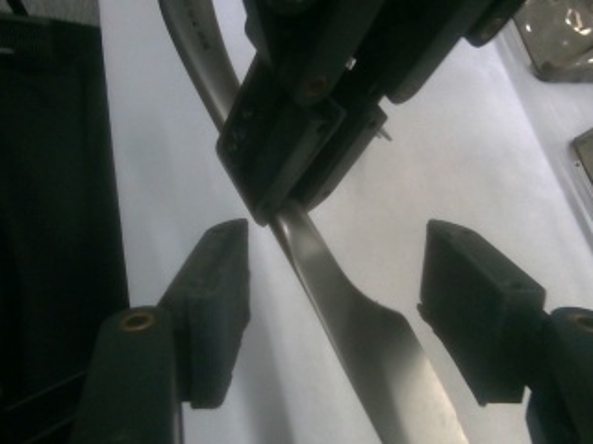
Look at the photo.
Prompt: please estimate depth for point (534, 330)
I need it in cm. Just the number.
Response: 6.9

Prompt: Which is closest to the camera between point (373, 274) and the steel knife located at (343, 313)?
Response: steel knife located at (343, 313)

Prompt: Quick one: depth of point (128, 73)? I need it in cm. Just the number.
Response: 18.3

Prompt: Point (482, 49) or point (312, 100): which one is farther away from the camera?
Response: point (482, 49)

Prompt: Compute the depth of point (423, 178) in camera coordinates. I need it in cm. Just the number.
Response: 21.0

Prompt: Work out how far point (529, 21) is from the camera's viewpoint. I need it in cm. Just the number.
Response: 26.3

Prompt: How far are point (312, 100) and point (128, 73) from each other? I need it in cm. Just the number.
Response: 13.8

